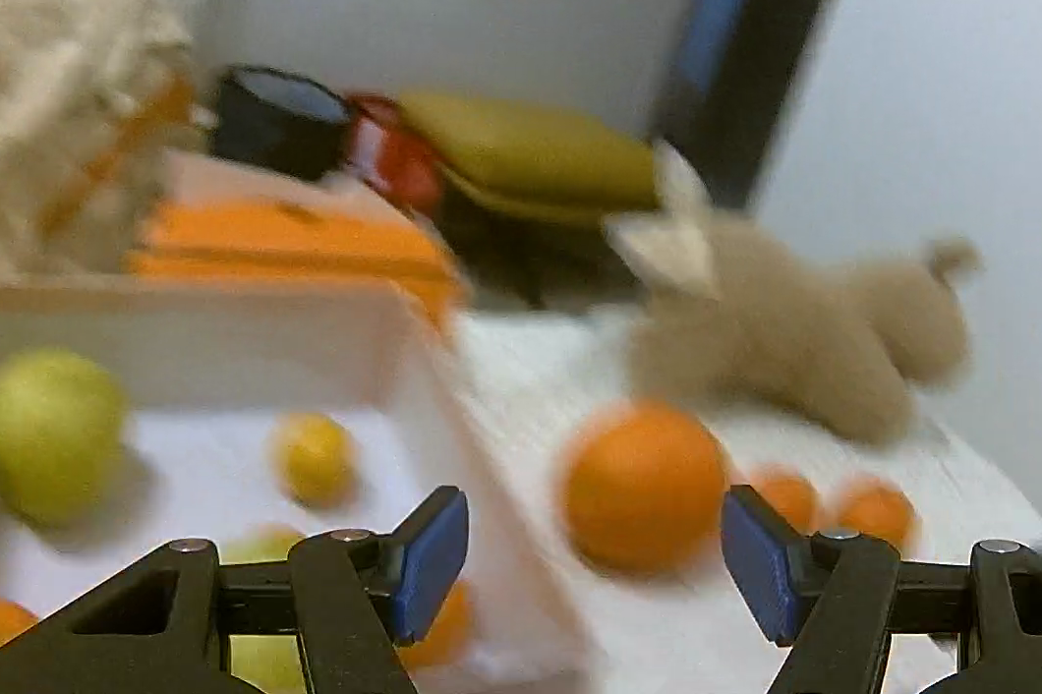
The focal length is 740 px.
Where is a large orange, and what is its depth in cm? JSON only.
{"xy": [646, 470], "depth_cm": 27.9}
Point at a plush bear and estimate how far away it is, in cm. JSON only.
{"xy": [837, 345], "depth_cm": 43.0}
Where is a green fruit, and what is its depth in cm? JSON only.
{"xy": [50, 412], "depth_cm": 19.6}
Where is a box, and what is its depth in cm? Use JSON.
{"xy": [208, 363], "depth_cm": 28.2}
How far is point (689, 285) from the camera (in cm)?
40.7
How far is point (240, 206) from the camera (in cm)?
30.9
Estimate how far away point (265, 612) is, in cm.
8.8
